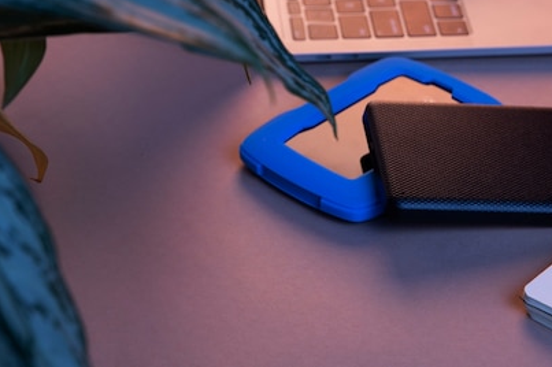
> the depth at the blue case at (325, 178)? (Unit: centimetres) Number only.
80.2
